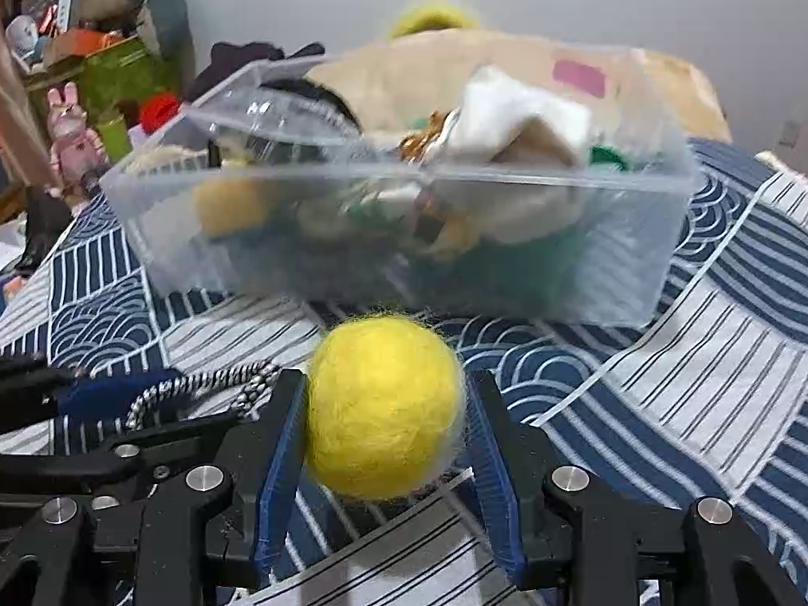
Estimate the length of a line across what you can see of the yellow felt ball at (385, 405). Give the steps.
Physical size ≈ 4.5 cm
Edges: (383, 502), (388, 315)
Apparent size = √((388 − 383)² + (502 − 315)²) = 187 px
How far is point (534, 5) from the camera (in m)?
1.293
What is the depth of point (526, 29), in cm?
134.8
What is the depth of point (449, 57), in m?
0.715
